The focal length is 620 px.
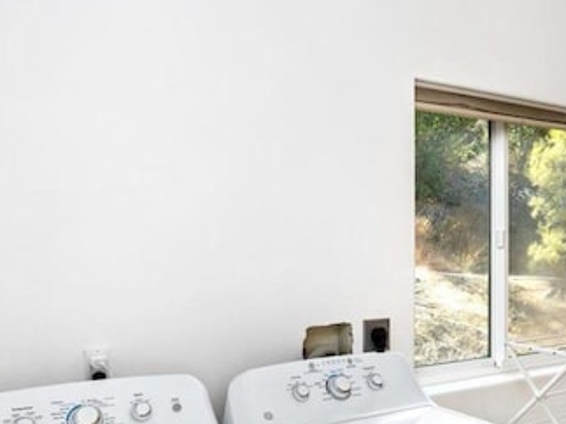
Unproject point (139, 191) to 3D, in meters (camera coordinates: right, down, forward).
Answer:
(-0.40, -0.05, 1.81)

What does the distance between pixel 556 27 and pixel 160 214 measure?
194cm

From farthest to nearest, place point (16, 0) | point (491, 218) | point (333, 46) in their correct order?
1. point (491, 218)
2. point (333, 46)
3. point (16, 0)

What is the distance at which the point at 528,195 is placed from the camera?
273cm

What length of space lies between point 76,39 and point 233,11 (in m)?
0.48

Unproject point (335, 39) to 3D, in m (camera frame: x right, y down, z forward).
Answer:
(0.18, -0.58, 2.14)

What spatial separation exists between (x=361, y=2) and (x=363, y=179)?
61cm

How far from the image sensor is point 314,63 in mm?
2093

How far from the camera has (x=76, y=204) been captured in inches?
68.5

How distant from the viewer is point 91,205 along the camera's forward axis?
5.76 ft

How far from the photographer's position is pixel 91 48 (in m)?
1.79

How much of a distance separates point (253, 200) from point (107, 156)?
44 cm

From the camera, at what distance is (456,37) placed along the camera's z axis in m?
2.39

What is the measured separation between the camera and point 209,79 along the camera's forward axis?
193 cm

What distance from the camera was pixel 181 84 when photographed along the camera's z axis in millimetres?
1886

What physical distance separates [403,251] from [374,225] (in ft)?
0.53

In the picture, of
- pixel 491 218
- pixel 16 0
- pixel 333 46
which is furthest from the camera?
pixel 491 218

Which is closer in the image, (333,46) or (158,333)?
(158,333)

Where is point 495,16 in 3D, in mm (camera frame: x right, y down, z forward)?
(861, -789, 2494)

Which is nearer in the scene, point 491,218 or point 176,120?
point 176,120

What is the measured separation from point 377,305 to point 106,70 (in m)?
1.13

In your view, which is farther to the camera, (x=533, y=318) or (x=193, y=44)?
(x=533, y=318)

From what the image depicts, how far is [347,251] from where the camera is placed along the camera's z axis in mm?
2109
